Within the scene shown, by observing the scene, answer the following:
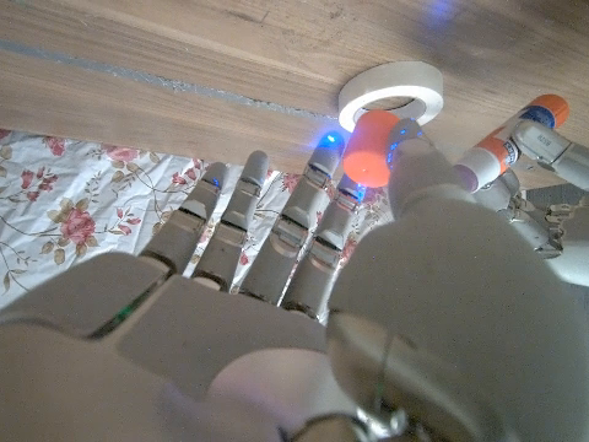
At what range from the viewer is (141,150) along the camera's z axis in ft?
1.698

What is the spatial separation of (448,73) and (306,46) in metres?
0.154

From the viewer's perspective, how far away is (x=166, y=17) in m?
0.226

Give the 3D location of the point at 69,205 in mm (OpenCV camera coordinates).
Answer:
(-410, -25, 470)

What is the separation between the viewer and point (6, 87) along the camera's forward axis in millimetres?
317

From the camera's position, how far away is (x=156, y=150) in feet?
1.697

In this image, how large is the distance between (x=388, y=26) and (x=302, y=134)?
8.49 inches

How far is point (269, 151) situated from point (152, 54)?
0.272m

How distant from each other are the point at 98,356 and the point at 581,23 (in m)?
0.373

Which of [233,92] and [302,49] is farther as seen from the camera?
[233,92]

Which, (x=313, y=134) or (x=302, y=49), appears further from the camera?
(x=313, y=134)

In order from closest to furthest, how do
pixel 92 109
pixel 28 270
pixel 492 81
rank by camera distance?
pixel 492 81 < pixel 92 109 < pixel 28 270

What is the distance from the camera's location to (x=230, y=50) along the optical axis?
26.5 cm

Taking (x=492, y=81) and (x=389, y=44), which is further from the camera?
(x=492, y=81)

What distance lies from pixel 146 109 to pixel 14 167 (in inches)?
11.53

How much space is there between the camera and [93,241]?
47.9 centimetres

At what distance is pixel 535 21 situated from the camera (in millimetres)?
242

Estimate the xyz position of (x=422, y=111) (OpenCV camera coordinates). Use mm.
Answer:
(146, -116, 332)

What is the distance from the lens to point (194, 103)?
354 millimetres

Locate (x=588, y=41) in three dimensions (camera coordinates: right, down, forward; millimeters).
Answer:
(253, -143, 264)

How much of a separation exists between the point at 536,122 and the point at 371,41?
0.462 ft

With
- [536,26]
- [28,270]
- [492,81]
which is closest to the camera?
[536,26]

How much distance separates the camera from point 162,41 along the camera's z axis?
0.823 ft
